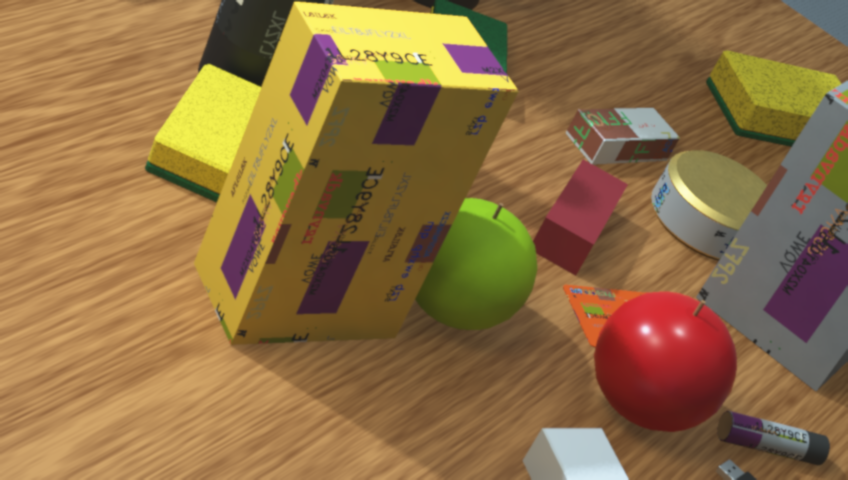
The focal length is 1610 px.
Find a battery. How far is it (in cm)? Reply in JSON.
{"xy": [773, 438], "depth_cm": 93.5}
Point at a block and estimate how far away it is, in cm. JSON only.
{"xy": [578, 217], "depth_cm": 101.4}
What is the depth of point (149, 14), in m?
1.059
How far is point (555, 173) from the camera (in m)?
1.097
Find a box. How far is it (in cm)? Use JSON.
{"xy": [350, 173], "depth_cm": 79.1}
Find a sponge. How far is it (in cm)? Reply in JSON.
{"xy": [767, 96], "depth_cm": 123.4}
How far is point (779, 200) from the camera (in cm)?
98.7
